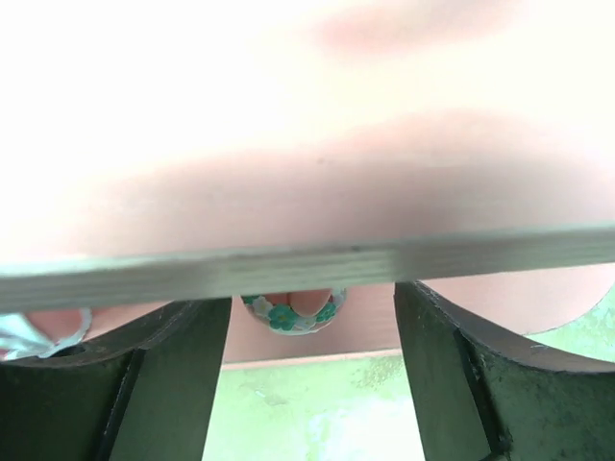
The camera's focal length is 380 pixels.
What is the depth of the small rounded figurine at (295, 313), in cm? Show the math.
True size: about 3.2 cm
Endpoints: (254, 316), (339, 310)
Apparent size = sqrt((339 - 254)^2 + (316 - 310)^2) = 85 px
Depth = focal length * true size / apparent size = 380 * 3.2 / 85 = 14.3 cm
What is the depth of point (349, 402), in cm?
35.6
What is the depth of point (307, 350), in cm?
18.5
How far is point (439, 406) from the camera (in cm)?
9.6
